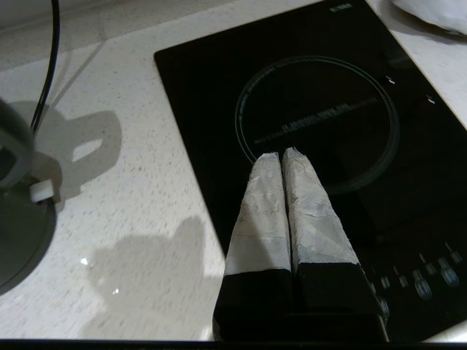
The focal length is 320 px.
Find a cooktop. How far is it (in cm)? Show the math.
Position in the image: (426, 160)
Opposite edges: (221, 32), (451, 326)
Size in the image = sqrt((451 - 221)^2 + (326 - 32)^2) = 373 px
Real size ≈ 44.2 cm
Distance = focal length * real size / size in the image = 320 * 44.2 / 373 = 37.9 cm
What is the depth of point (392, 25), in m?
0.45
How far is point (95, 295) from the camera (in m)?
0.32
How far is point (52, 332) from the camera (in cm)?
30.4
